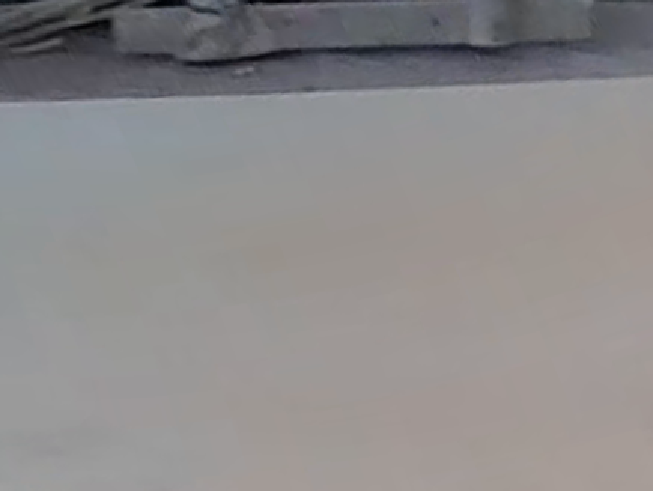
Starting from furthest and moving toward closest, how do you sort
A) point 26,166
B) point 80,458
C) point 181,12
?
point 181,12 → point 26,166 → point 80,458

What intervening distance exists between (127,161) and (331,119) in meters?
0.215

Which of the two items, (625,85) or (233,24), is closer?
(625,85)

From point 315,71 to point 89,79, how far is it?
0.316 metres

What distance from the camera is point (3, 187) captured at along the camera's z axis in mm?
1140

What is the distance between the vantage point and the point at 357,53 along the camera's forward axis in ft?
5.033

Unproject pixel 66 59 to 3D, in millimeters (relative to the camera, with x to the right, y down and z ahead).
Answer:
(-356, -255, 1508)

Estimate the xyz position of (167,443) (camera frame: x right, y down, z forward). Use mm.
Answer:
(-108, 135, 740)

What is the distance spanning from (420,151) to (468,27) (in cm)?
43.7

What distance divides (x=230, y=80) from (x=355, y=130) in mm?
453

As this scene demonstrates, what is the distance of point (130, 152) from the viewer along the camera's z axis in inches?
44.33

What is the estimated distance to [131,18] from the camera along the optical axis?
1.489 meters

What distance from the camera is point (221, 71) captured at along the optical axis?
60.36 inches

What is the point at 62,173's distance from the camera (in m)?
1.134

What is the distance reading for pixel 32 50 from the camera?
4.917 feet

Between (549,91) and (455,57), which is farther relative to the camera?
(455,57)

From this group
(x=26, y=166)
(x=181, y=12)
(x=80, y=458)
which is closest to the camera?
(x=80, y=458)

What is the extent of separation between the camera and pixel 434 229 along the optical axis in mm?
1210

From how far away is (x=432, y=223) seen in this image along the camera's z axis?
1.206 metres

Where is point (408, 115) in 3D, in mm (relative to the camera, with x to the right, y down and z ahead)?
(85, -135, 1139)

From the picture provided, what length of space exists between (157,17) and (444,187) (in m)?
0.525

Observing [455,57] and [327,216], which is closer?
[327,216]

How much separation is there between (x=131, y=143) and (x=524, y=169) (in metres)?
0.424
